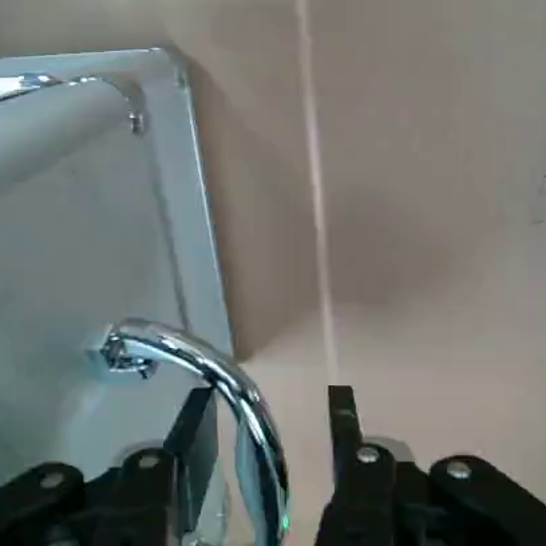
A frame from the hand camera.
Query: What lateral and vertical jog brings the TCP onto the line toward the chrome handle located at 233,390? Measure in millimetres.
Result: left 12 mm, up 6 mm
